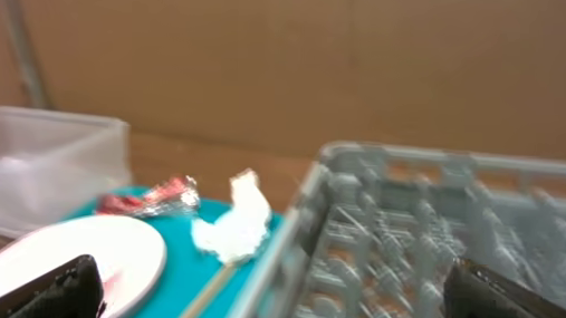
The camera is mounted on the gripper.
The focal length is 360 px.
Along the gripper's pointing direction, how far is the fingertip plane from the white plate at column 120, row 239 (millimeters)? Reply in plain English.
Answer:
Moving straight along its axis, the tool tip reaches the level of the white plate at column 120, row 239 after 264mm.
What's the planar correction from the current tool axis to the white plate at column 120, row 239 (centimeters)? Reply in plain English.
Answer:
The in-plane displacement from the gripper axis to the white plate at column 120, row 239 amounts to 17.9cm left and 20.7cm down.
